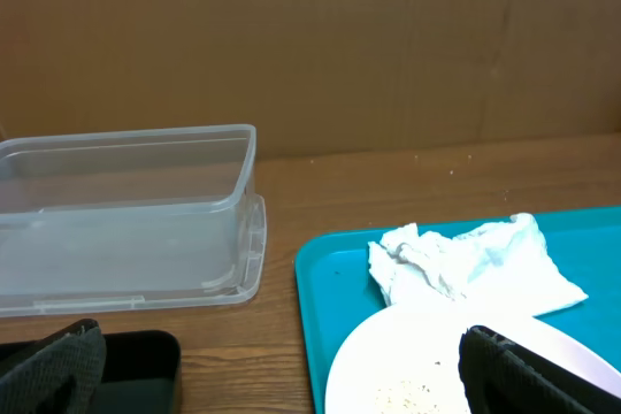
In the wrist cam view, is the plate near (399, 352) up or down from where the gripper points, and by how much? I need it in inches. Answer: 5 inches down.
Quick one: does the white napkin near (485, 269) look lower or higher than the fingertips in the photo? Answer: Higher.
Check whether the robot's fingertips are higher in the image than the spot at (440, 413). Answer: Yes.
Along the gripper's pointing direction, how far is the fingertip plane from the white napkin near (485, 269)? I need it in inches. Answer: Around 8 inches.
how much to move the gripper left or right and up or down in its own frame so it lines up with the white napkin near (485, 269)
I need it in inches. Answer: 7 inches right, then 5 inches down.
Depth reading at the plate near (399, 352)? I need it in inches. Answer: Around 10 inches.
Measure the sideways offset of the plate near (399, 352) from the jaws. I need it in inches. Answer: 3 inches right.
